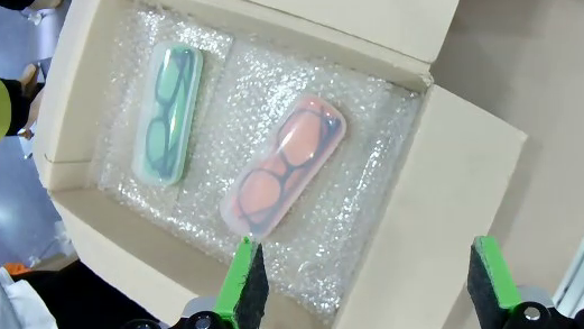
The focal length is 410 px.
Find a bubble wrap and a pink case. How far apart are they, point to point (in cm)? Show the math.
Bubble wrap: at (252, 81), depth: about 43.2 cm
Pink case: at (269, 184), depth: about 42.7 cm
Difference in the image plane: about 11.3 cm
Depth difference = 43.2 - 42.7 = 0.5 cm
Total distance = sqrt(difference in the image plane^2 + depth difference^2) = sqrt(11.3^2 + 0.5^2) = 11.3 cm
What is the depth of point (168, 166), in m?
0.438
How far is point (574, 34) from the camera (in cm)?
37.2
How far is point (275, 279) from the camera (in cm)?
43.2
